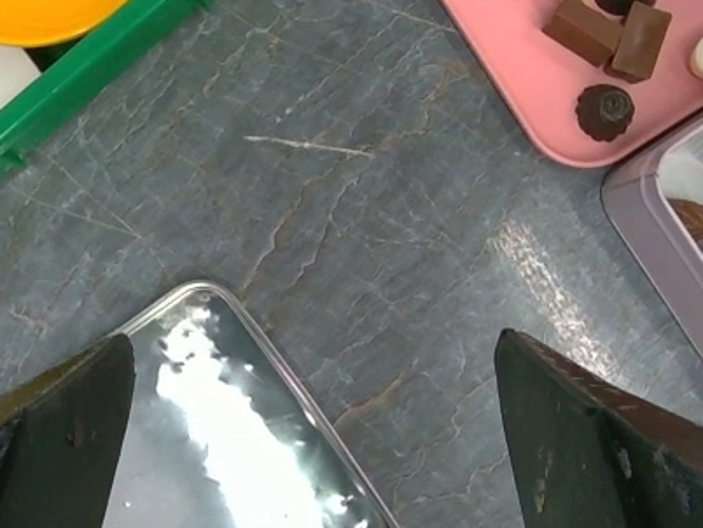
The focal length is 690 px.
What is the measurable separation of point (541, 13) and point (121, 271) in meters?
0.258

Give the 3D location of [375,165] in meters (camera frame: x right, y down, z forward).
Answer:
(0.012, -0.052, 0.360)

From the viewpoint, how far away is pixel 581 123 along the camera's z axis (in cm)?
36.0

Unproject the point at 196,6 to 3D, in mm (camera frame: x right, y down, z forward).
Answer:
(-79, -132, 346)

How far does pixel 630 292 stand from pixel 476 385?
0.094 metres

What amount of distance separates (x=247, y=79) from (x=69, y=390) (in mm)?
275

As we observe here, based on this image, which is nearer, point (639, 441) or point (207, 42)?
point (639, 441)

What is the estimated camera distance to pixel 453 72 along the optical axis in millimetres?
363

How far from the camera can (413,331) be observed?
35.8cm

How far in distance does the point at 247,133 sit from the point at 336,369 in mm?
131

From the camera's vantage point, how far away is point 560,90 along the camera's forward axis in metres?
0.362

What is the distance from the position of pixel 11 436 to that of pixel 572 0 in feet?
1.110

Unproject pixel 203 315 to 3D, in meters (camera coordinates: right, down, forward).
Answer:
(-0.076, 0.027, 0.351)

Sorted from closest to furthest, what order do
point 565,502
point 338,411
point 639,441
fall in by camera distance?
point 639,441 < point 565,502 < point 338,411

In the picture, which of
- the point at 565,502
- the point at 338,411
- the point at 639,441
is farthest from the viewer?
the point at 338,411

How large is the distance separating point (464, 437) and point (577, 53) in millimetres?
209

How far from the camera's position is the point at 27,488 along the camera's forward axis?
9.4cm

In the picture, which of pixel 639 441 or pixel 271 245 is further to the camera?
pixel 271 245

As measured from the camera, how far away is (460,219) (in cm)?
36.1

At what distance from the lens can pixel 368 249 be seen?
1.176ft

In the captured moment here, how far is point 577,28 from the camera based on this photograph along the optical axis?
1.133 ft

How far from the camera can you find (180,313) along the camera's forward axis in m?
0.351

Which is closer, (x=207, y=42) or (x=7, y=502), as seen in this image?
(x=7, y=502)
